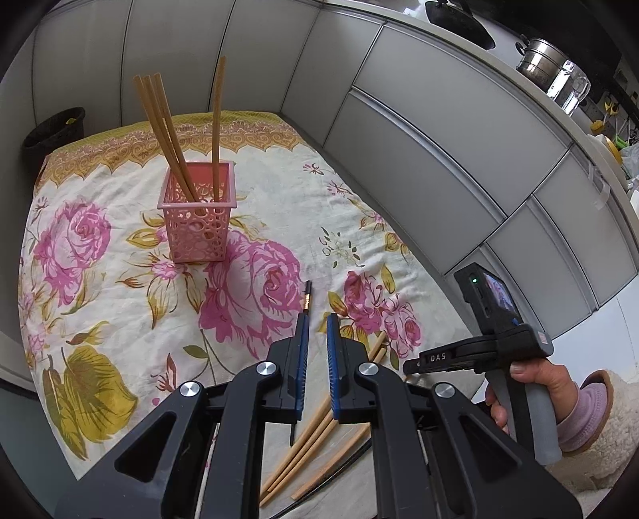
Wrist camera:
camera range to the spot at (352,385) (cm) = 7.4
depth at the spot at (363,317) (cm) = 31.6
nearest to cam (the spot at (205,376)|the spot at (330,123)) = spot at (205,376)
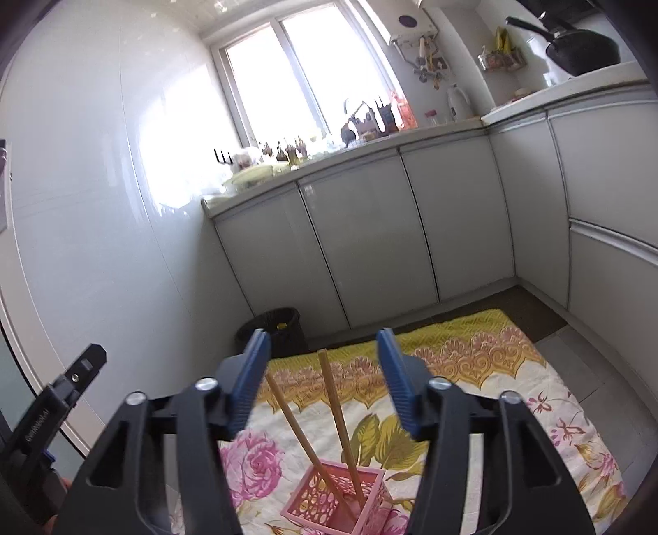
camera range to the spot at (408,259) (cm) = 95.4
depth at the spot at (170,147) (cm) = 79.2
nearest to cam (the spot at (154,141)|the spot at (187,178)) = spot at (154,141)
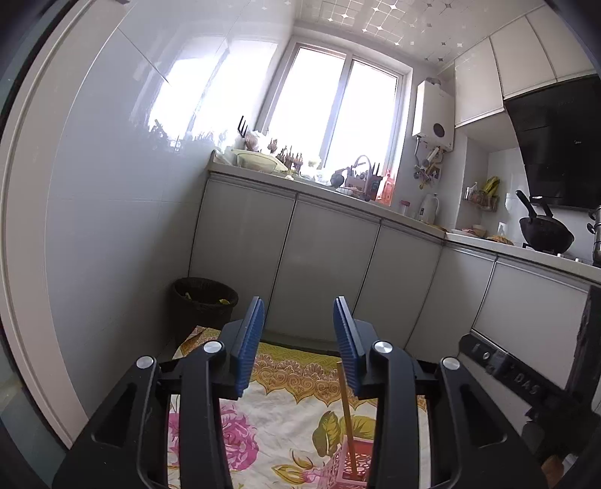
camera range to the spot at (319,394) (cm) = 40.9
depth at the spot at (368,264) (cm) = 104.3
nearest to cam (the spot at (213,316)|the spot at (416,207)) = spot at (213,316)
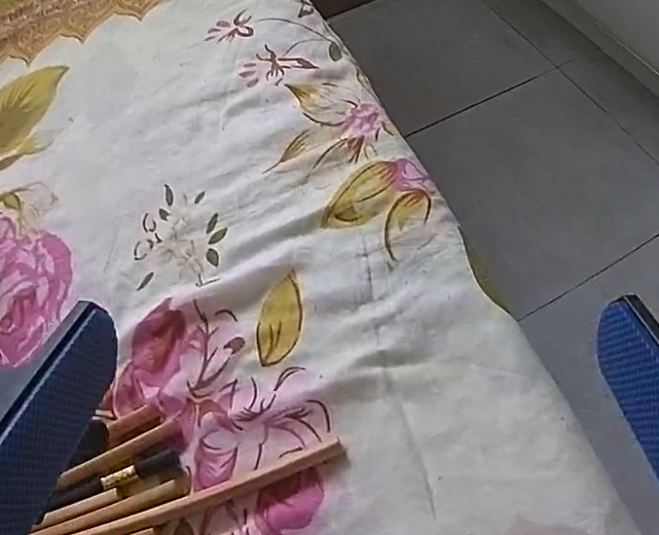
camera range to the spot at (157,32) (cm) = 47.0
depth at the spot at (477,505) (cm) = 22.9
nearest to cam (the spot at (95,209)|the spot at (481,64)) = spot at (95,209)
